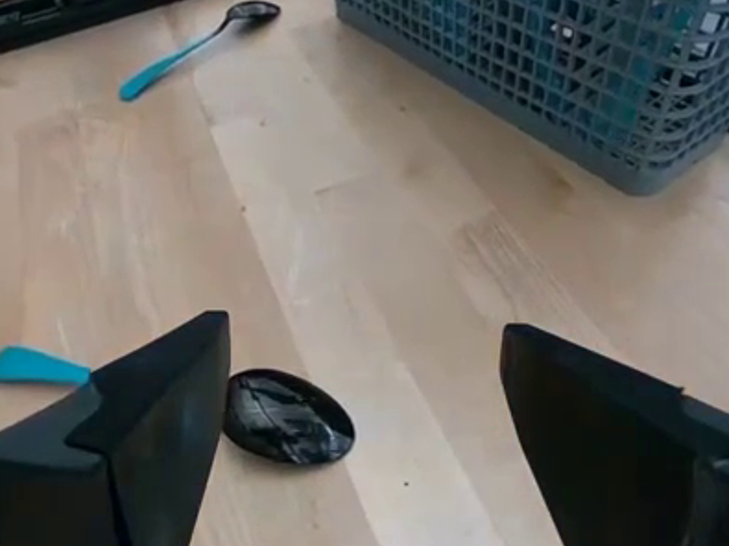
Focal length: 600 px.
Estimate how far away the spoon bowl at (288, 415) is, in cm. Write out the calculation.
True size ≈ 3.7 cm
Opposite edges: (280, 462), (298, 379)
Apparent size = √((298 - 280)² + (462 - 379)²) = 85 px
Depth = focal length × true size / apparent size = 600 × 3.7 / 85 = 26.1 cm
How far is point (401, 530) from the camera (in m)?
0.244
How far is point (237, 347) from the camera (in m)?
0.311
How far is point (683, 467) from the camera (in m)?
0.061
